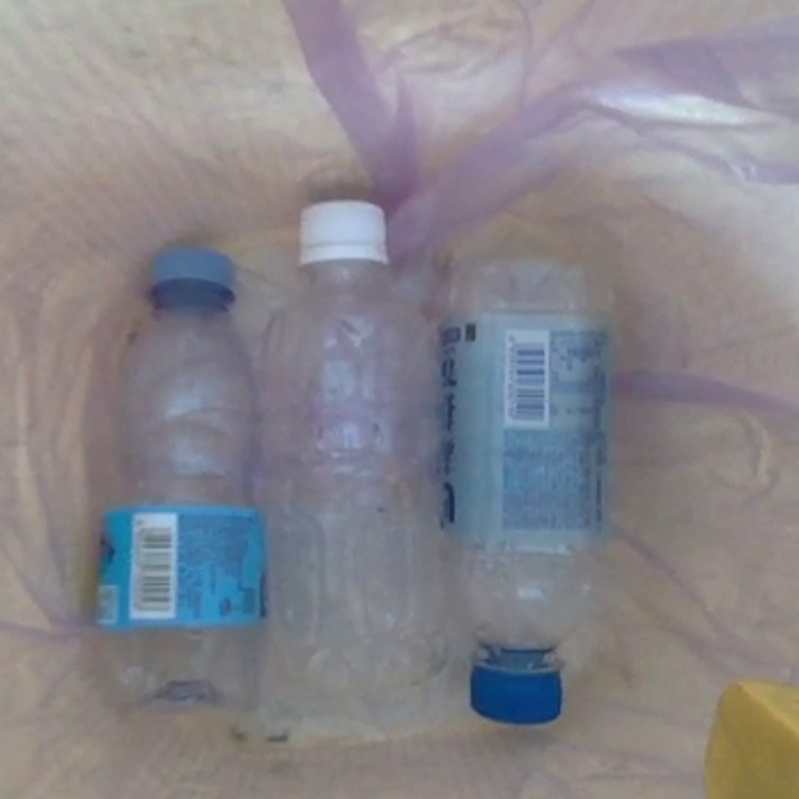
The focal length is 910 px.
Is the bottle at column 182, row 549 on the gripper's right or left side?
Left.
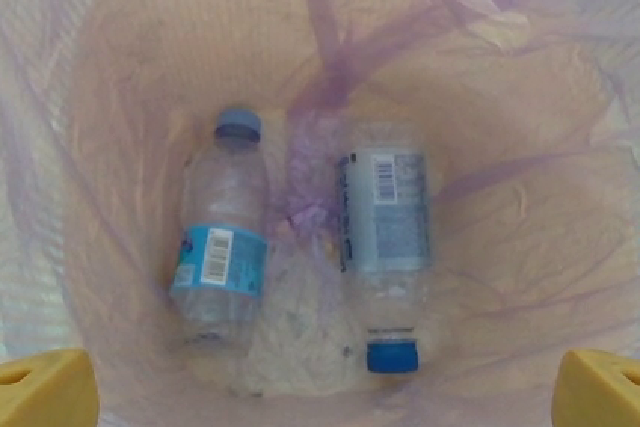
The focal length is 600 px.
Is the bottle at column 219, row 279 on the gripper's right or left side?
Left.
